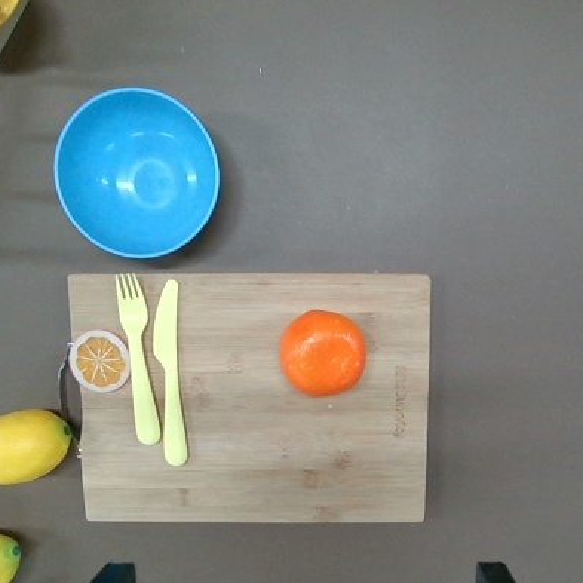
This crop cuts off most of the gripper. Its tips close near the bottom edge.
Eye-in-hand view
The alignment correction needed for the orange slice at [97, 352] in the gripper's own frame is 21.7 cm to the left and 3.6 cm up.
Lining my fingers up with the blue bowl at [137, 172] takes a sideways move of 17.3 cm to the left.
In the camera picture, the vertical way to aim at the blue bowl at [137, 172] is up.
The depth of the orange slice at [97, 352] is 52.5 cm.
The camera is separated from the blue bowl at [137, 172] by 50.5 cm.
